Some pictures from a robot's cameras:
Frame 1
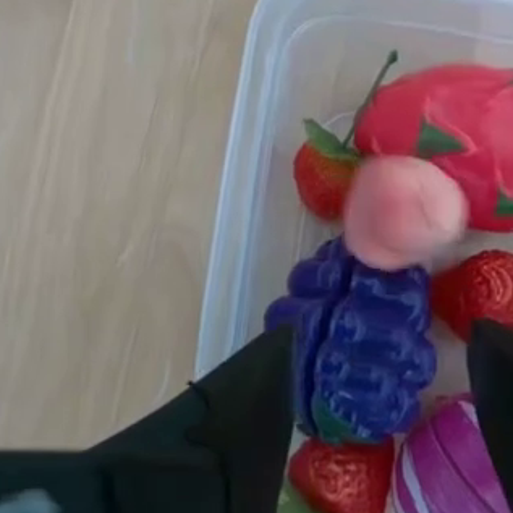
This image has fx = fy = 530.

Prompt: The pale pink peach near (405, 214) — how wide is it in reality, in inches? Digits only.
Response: 1.2

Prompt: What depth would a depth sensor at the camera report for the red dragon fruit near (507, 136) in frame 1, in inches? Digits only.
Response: 5.4

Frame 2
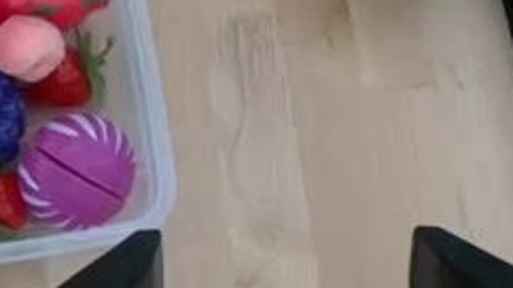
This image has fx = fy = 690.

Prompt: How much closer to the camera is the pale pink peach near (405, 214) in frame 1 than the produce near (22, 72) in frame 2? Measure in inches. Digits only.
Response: 7.1

